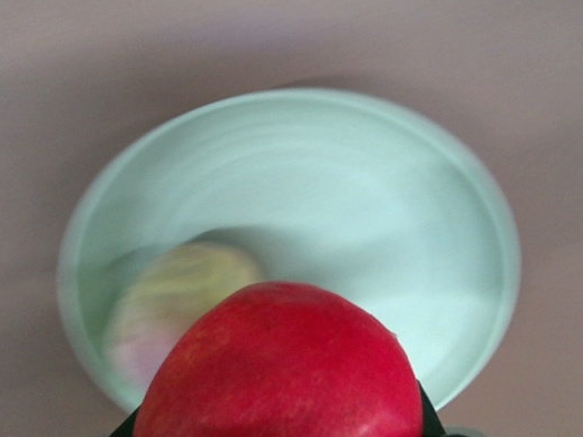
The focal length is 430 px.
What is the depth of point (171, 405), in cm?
10.0
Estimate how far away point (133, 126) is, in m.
0.196
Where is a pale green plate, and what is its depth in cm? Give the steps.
Position in the image: (352, 196)
Opposite edges: (61, 250), (517, 247)
Apparent size = sqrt((517 - 61)**2 + (250 - 247)**2) = 456 px
Physical size ~ 24.5 cm
Distance = focal length * physical size / apparent size = 430 * 24.5 / 456 = 23.1 cm
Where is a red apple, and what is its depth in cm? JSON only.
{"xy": [283, 400], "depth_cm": 9.5}
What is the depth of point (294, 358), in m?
0.101
